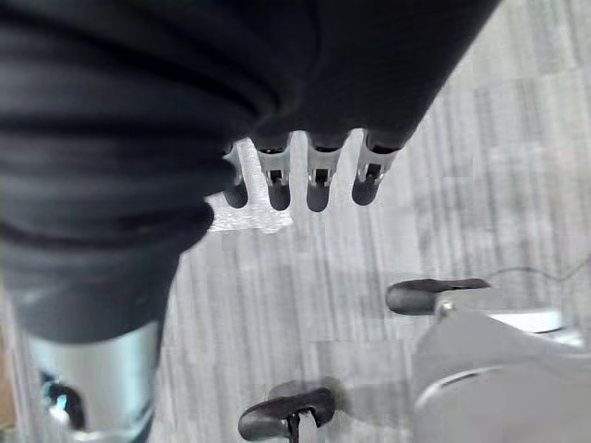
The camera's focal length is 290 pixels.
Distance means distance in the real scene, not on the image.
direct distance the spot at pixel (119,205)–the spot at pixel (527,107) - 26.6 inches.
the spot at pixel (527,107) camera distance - 19.8 inches.
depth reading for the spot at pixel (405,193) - 21.7 inches.
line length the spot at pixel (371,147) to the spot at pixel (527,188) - 21.9 inches.
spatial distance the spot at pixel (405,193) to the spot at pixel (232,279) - 16.1 inches.
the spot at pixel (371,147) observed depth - 5.0 inches.
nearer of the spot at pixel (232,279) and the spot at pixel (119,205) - The spot at pixel (119,205).
